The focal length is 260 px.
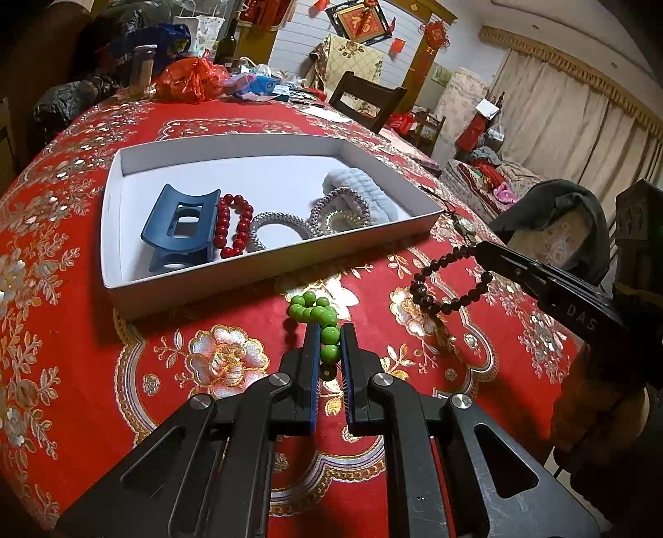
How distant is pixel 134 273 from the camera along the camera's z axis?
140mm

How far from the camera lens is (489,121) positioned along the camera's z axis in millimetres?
2509

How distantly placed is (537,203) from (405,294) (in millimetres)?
1108

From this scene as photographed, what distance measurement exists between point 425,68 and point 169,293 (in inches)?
157.52

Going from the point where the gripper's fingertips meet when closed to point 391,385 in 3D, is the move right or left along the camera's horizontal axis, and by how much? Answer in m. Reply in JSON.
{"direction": "right", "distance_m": 0.021}

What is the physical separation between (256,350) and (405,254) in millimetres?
179

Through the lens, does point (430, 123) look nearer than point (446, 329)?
No

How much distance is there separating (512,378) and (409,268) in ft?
0.50

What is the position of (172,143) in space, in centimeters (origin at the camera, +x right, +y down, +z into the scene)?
(-17.6, -14.5, 22.4)

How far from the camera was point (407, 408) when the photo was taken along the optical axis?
2.50 inches

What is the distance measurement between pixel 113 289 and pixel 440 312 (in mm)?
239

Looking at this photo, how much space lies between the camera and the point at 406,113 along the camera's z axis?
291.6 centimetres

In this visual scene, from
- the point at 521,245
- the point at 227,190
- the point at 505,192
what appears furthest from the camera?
the point at 505,192

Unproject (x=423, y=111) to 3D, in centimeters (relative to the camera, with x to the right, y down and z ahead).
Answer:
(127.6, -212.2, 274.5)

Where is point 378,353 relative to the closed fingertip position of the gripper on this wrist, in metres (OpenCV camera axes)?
(0.034, 0.020, 0.031)

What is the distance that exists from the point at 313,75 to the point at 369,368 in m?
3.05

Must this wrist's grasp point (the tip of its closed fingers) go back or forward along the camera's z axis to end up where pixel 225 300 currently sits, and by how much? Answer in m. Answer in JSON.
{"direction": "forward", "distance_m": 0.024}

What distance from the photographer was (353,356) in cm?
9.4

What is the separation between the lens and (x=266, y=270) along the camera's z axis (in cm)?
16.7

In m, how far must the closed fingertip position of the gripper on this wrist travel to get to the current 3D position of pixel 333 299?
0.06

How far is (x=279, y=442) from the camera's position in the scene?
0.11m

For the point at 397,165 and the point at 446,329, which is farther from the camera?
the point at 397,165

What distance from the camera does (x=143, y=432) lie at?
8.2 cm

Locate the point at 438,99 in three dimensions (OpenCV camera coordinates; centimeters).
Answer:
(166.5, -258.6, 294.9)

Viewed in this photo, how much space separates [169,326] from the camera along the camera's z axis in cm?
12.8

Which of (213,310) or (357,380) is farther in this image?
(213,310)

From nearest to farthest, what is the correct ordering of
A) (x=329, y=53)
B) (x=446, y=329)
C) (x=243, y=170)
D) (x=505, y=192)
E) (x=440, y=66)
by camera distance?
1. (x=446, y=329)
2. (x=243, y=170)
3. (x=329, y=53)
4. (x=505, y=192)
5. (x=440, y=66)
